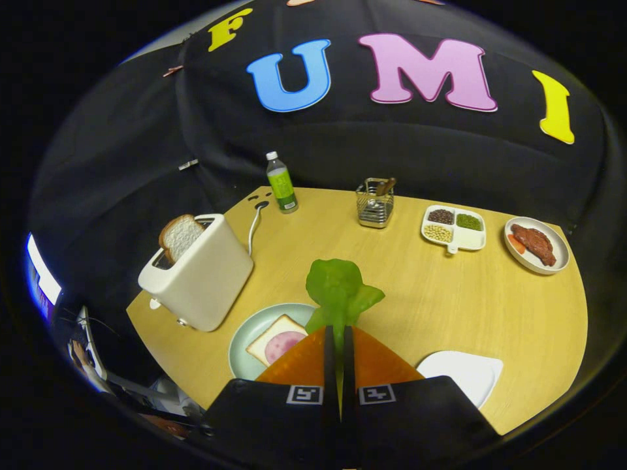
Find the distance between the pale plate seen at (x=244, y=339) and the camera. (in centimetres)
around 31.3 cm

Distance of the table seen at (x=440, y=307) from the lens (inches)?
around 11.8 in

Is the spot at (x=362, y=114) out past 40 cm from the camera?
yep

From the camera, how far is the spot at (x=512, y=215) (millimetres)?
around 420 mm

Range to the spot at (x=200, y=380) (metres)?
around 0.271 m

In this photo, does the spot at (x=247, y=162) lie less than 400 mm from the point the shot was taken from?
nope

